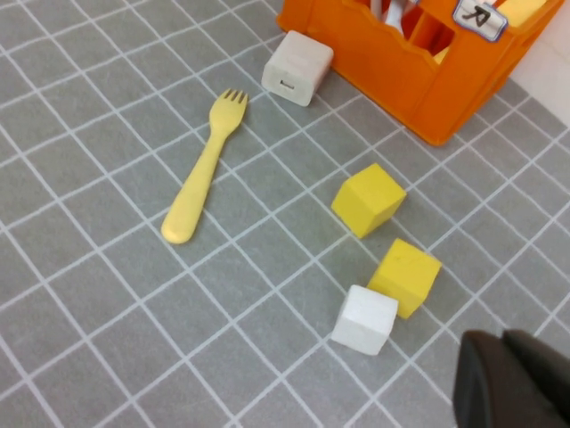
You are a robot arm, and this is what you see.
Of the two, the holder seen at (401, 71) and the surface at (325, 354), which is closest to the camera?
the surface at (325, 354)
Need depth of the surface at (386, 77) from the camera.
0.470 metres
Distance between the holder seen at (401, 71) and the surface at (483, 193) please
0.126 metres
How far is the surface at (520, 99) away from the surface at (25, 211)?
0.460 metres
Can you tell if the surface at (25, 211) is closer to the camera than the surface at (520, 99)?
yes
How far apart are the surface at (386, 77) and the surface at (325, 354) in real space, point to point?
0.247 metres
